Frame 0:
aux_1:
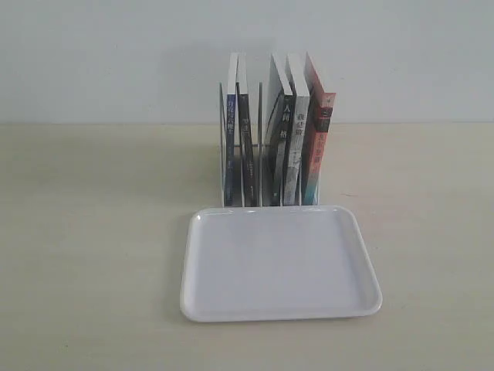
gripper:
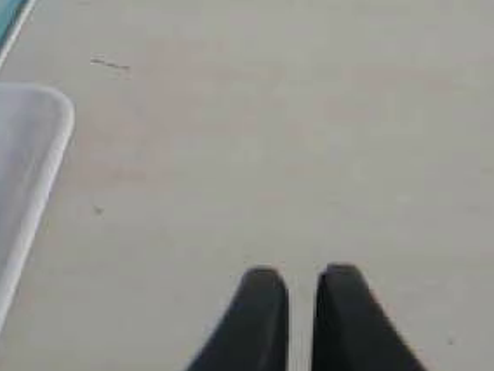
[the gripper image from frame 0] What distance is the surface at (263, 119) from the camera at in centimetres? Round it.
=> By my estimate, the surface at (263, 119) is 44 cm from the camera.
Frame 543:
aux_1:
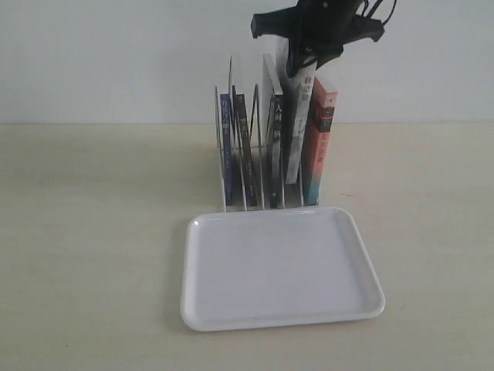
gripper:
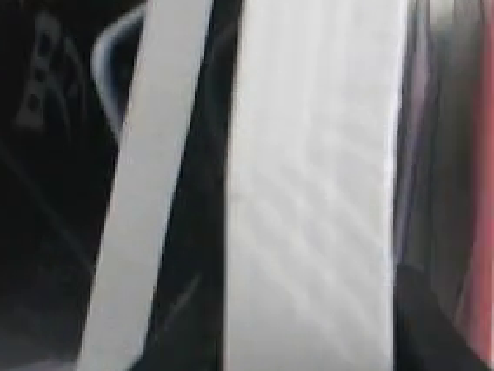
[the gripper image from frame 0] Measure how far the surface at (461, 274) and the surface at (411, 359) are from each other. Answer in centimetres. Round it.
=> Taking depth into account, the surface at (461, 274) and the surface at (411, 359) are 27 cm apart.
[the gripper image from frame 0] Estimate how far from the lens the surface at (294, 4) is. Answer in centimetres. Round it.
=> The estimated depth of the surface at (294, 4) from the camera is 53 cm.
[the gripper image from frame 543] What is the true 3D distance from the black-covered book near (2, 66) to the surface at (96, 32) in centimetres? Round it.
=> The distance of the black-covered book near (2, 66) from the surface at (96, 32) is about 4 cm.
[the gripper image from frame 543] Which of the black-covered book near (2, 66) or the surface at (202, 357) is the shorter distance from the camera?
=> When the black-covered book near (2, 66) and the surface at (202, 357) are compared by distance to the camera, the closer is the surface at (202, 357).
